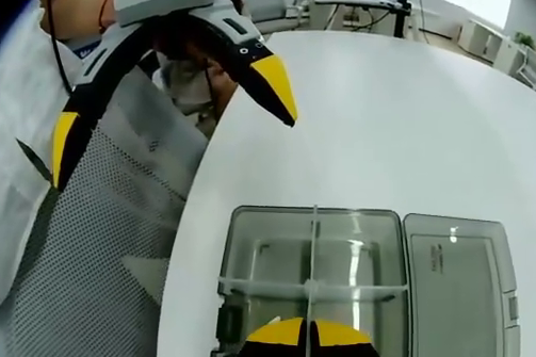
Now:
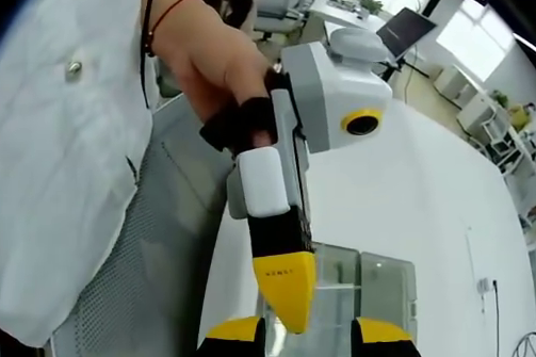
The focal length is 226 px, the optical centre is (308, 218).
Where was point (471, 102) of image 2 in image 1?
[500, 52]
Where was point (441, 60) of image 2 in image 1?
[456, 17]
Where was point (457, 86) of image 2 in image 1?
[481, 41]
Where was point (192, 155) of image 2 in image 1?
[130, 133]
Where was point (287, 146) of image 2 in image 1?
moved
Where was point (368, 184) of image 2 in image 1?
[402, 120]
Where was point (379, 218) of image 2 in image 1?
[432, 162]
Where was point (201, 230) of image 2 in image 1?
[159, 226]
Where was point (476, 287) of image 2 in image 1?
out of view
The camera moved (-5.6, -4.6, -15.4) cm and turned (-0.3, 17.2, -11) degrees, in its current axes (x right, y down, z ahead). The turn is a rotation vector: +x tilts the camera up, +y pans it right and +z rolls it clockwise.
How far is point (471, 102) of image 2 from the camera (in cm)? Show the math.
In image 1: (500, 52)
Lens distortion: too large to triangulate
Depth by eye ≈ 270.0 cm
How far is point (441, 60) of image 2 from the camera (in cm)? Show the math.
In image 1: (456, 17)
Lens distortion: too large to triangulate
Depth by eye ≈ 330.4 cm
